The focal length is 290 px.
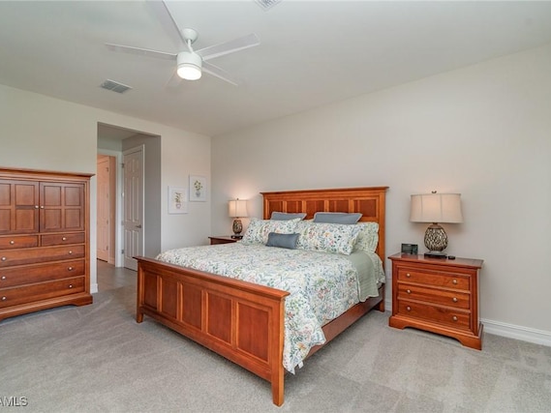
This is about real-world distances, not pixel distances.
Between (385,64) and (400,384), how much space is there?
290 centimetres

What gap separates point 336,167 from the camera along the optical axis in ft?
13.2

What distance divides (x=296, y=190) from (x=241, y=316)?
2644 mm

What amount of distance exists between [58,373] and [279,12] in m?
3.20

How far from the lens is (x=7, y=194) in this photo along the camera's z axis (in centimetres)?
308

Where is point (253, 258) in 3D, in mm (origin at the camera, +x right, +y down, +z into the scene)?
(-214, 496, 2717)

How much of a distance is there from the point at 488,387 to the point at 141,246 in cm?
537

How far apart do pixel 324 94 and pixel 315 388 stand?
3.27 meters

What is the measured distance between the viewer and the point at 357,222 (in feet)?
11.9

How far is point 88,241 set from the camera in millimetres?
3695

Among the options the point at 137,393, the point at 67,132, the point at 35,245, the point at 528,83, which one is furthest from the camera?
the point at 67,132

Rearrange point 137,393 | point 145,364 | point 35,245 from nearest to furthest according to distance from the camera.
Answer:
point 137,393 < point 145,364 < point 35,245

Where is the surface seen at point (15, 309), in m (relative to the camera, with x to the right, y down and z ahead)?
(-2.86, 1.14, 3.09)

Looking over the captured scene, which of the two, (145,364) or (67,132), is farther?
(67,132)

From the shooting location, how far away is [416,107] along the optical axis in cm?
337

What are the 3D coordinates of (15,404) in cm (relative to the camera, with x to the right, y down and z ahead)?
(-164, 125, 178)

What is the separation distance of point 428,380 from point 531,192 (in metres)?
2.01

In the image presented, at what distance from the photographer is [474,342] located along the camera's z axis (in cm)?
255

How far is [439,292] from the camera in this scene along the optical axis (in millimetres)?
2751

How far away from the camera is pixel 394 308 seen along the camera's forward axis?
300cm

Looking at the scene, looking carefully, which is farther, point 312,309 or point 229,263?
point 229,263

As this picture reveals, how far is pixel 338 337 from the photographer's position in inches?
109

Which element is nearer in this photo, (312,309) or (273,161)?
(312,309)
